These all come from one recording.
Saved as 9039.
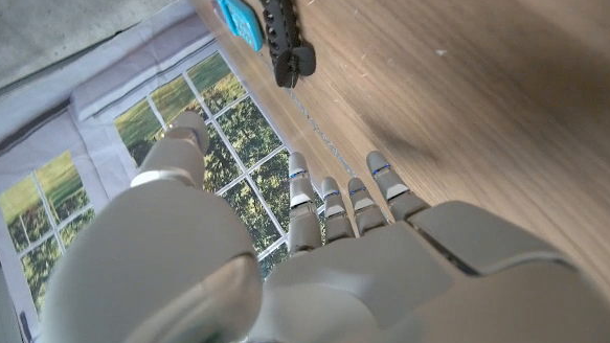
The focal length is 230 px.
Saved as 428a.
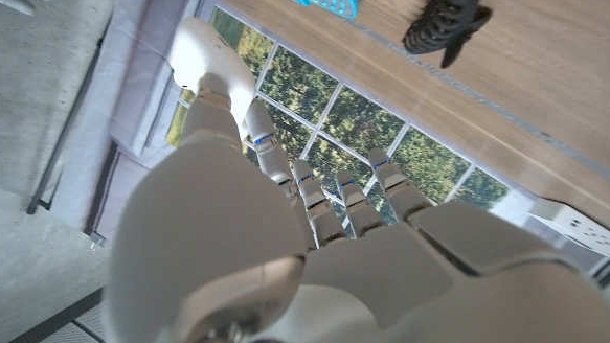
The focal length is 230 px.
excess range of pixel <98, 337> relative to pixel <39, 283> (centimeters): 18.3
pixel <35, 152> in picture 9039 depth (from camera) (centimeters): 72.1
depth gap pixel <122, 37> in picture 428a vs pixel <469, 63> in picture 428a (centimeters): 42.1
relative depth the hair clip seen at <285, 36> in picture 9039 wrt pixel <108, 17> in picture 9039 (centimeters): -62.0
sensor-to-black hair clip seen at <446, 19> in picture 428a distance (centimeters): 20.0
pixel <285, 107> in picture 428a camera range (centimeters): 64.9
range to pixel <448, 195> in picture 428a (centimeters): 60.6
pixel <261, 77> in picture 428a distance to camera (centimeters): 65.1
